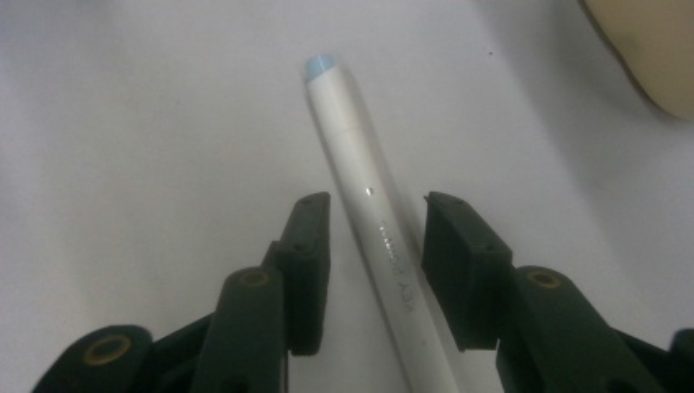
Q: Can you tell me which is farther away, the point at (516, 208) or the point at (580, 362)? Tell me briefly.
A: That's the point at (516, 208).
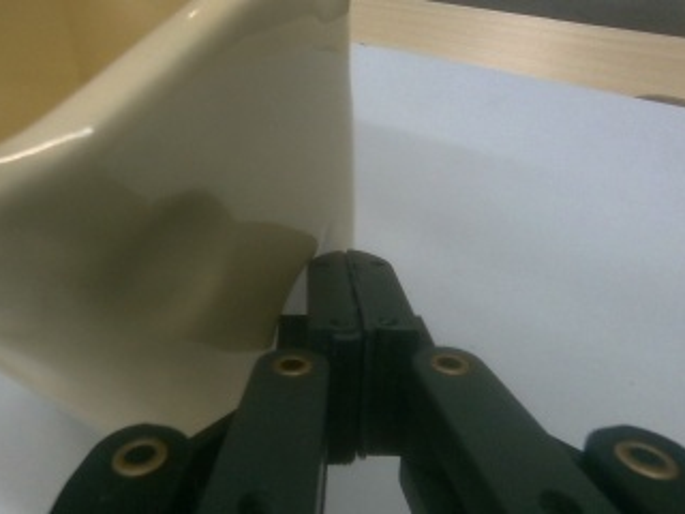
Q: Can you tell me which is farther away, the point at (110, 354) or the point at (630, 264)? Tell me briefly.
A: That's the point at (630, 264).
